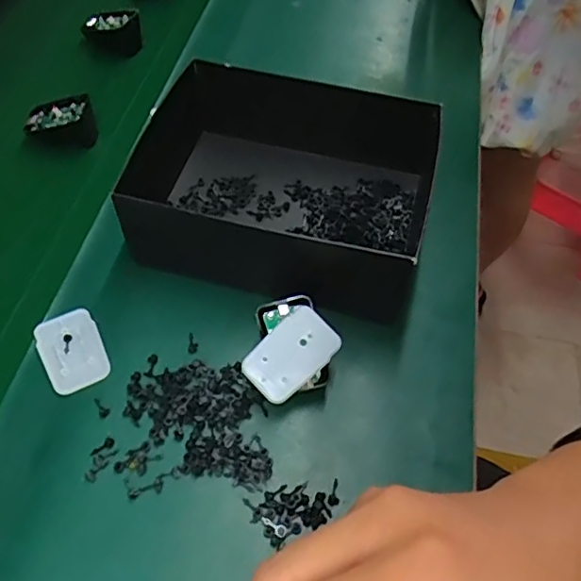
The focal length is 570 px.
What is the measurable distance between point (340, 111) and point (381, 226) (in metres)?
0.12

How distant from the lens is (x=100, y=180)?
54.8 cm

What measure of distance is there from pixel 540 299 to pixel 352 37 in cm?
89.3

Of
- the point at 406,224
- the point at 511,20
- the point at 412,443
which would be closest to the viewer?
the point at 412,443

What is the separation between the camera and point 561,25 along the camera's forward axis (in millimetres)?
732

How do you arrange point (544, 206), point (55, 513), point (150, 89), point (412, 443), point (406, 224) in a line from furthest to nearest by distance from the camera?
1. point (544, 206)
2. point (150, 89)
3. point (406, 224)
4. point (412, 443)
5. point (55, 513)

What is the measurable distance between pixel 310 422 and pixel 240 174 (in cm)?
25.9

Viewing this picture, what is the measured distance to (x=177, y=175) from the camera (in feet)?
1.83

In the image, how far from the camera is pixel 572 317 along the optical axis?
1358 mm

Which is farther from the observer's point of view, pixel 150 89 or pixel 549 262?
pixel 549 262

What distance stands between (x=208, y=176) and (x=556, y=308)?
1.09m

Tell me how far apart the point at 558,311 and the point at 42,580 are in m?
1.29

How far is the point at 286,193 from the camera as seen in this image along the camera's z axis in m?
0.55

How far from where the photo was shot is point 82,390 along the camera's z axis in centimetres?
42.4

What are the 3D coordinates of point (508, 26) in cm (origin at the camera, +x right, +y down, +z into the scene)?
(27.4, -33.1, 71.9)

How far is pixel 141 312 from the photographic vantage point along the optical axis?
47.0 centimetres

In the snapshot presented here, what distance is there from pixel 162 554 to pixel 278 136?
1.295ft

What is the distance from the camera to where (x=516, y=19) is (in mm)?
721

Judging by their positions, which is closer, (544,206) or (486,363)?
(486,363)

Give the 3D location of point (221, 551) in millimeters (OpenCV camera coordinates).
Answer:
(-45, 169, 371)

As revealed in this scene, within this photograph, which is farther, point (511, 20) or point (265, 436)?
point (511, 20)

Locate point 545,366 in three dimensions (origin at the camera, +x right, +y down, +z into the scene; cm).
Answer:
(57.3, 17.1, 128.8)

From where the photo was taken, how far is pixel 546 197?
54.41 inches
